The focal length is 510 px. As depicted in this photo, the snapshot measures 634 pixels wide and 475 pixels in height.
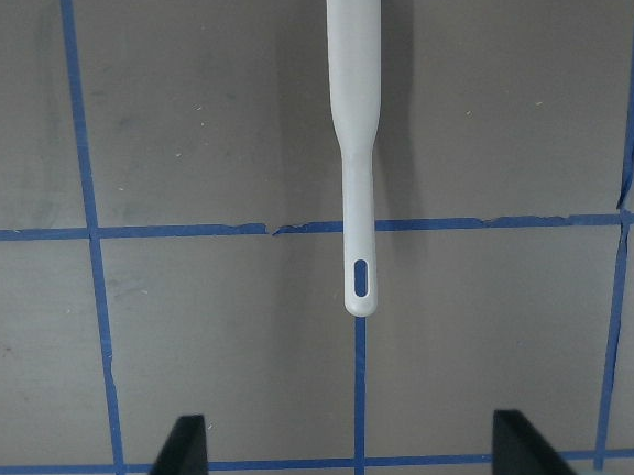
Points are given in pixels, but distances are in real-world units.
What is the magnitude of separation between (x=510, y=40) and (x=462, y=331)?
0.254m

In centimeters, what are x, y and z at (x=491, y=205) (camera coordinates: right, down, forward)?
(15.2, -2.8, 44.9)

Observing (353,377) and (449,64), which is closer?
(449,64)

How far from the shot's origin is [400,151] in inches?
17.21

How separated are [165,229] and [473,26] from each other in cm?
30.8

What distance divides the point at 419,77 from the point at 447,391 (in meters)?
0.288

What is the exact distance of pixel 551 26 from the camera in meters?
0.418

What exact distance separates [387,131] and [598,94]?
0.581ft

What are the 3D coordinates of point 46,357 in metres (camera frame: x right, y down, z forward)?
(-0.252, 0.113, 0.470)

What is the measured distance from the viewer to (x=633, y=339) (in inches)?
18.80

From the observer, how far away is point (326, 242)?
45.3cm

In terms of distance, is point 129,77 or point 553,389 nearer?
point 129,77

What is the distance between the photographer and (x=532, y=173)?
444 millimetres

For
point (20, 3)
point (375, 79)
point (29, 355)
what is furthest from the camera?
point (29, 355)

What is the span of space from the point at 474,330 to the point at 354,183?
0.638 ft

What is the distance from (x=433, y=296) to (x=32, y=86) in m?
0.388

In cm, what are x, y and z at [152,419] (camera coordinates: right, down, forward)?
(-15.8, 17.5, 48.5)

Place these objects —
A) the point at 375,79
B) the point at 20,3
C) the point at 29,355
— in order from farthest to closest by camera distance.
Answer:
the point at 29,355 > the point at 20,3 > the point at 375,79

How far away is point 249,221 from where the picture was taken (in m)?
0.448

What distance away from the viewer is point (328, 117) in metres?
0.430

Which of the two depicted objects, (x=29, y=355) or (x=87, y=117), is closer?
(x=87, y=117)

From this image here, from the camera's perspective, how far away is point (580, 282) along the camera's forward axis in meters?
0.465

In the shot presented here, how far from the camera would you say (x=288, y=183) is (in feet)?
1.448
